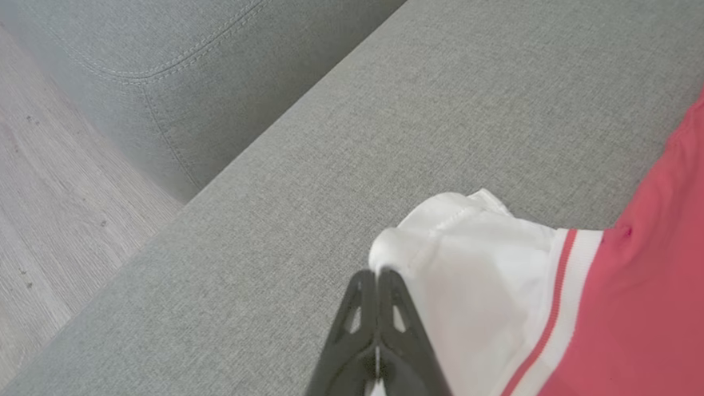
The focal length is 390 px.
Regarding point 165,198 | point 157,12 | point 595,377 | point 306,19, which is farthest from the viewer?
point 165,198

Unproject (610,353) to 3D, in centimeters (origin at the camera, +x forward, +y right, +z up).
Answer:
(15.0, 10.9, -6.5)

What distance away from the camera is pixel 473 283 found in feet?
0.531

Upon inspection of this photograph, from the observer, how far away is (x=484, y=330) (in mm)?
156

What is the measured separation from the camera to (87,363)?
0.214 meters

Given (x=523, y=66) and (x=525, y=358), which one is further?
(x=523, y=66)

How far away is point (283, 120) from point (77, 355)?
0.190 m

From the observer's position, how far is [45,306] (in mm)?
646

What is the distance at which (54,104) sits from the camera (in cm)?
85.8

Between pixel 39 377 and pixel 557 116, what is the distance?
337mm

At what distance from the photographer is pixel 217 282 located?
212 mm

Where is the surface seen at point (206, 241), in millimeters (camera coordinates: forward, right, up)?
(233, -85, -26)

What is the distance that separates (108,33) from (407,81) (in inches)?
11.23

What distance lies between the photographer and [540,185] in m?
0.194

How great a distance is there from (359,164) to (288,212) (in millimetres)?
50

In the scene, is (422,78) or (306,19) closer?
(422,78)

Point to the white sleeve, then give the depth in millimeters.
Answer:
[471, 278], 162 millimeters

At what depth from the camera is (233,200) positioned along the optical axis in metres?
0.246
